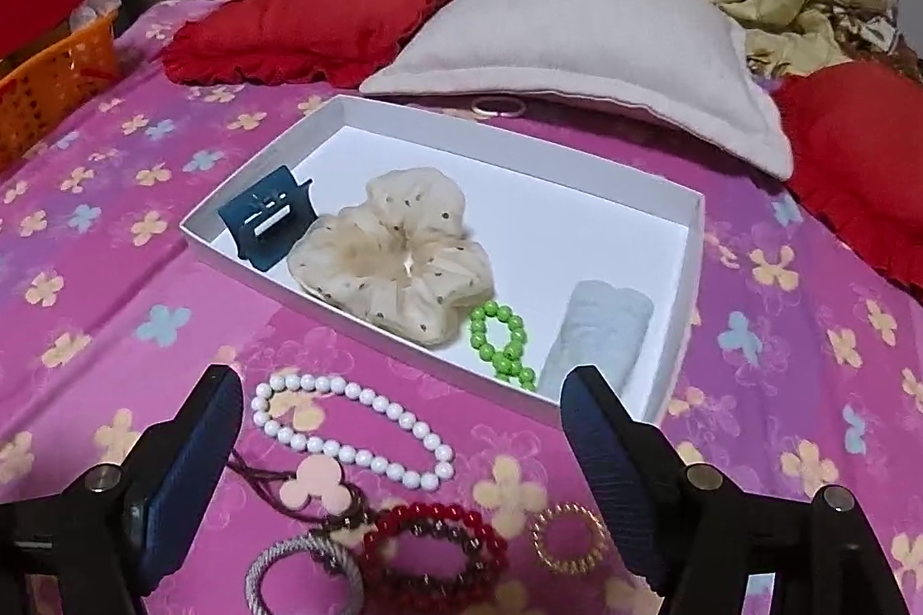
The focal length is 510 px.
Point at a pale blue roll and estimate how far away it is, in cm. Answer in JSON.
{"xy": [600, 329], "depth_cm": 25.7}
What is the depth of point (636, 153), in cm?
43.1
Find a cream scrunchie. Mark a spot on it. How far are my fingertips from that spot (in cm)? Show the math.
Where the fingertips would meet: pixel (398, 382), depth ≈ 12.9 cm
Cream scrunchie: pixel (394, 262), depth ≈ 31.9 cm
Forward = object depth - fingertip depth = 31.9 - 12.9 = 19.0 cm
Right of the fingertips ≈ -0.1 cm
Down from the fingertips ≈ -2.4 cm
Straight-line distance = sqrt(forward^2 + right^2 + down^2) = sqrt(19.0^2 + (-0.1)^2 + (-2.4)^2) = 19.2 cm
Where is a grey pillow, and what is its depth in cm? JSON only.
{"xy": [588, 42], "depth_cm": 42.0}
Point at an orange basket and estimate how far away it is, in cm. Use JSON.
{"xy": [17, 110], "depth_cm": 48.9}
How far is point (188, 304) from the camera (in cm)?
34.3
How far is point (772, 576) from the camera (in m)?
0.161
